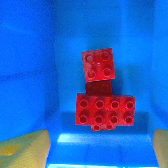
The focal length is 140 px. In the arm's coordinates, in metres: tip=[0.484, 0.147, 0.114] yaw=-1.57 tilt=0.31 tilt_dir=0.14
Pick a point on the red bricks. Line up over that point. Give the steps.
Red bricks: pixel (105, 109)
Going straight down, the gripper lands at: (103, 110)
Offset right in the picture ≈ 0.002 m
Offset up in the picture ≈ 0.001 m
Picture right, in the arm's axes = (cos(yaw), sin(yaw)) = (cos(-1.57), sin(-1.57)) = (0.001, -1.000)
Picture up, in the arm's axes = (-sin(yaw), cos(yaw)) = (1.000, 0.001)
Move = offset right * picture right + offset up * picture up = 0.002 * (0.001, -1.000) + 0.001 * (1.000, 0.001) = (0.001, -0.002) m
Goal = tip + move = (0.484, 0.147) + (0.001, -0.002) = (0.485, 0.145) m
Length of the move = sqrt(0.001^2 + (-0.002)^2) = 0.002 m
Lined up to begin with (within 0.02 m)? 0.002 < 0.02, so yes
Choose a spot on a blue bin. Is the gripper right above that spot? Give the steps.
Blue bin: pixel (18, 70)
Going straight down, the gripper lands at: (103, 110)
Offset right in the picture ≈ -0.068 m
Offset up in the picture ≈ 0.045 m
Picture right, in the arm's axes = (cos(yaw), sin(yaw)) = (cos(-1.57), sin(-1.57)) = (0.001, -1.000)
Picture up, in the arm's axes = (-sin(yaw), cos(yaw)) = (1.000, 0.001)
Move = offset right * picture right + offset up * picture up = -0.068 * (0.001, -1.000) + 0.045 * (1.000, 0.001) = (0.045, 0.068) m
Goal = tip + move = (0.484, 0.147) + (0.045, 0.068) = (0.529, 0.215) m
Length of the move = sqrt(0.045^2 + 0.068^2) = 0.082 m
Lined up (within 0.02 m)? 0.082 >= 0.02, so no
